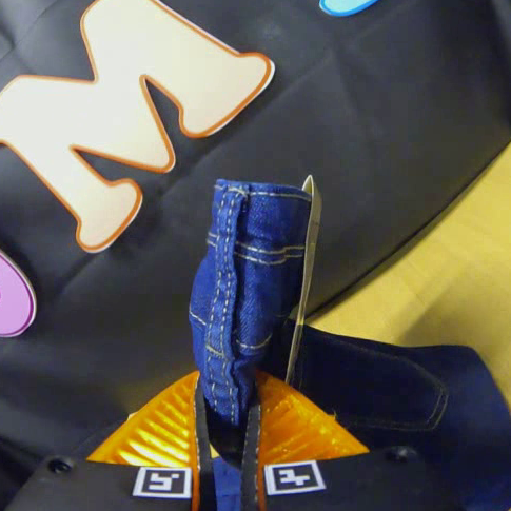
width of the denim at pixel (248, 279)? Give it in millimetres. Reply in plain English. In reality, the denim at pixel (248, 279) is 33 mm wide.
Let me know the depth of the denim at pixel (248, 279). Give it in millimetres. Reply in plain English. Relative to the camera, the denim at pixel (248, 279) sits at a depth of 98 mm.
